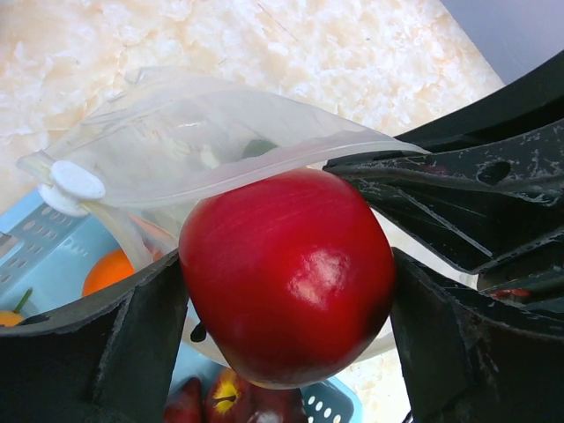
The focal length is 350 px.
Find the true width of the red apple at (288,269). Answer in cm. ~6.7 cm.
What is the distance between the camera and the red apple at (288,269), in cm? ~10.0 cm.
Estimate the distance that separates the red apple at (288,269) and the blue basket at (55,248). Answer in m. ~0.280 m.
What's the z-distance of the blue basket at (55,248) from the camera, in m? ~0.295 m.
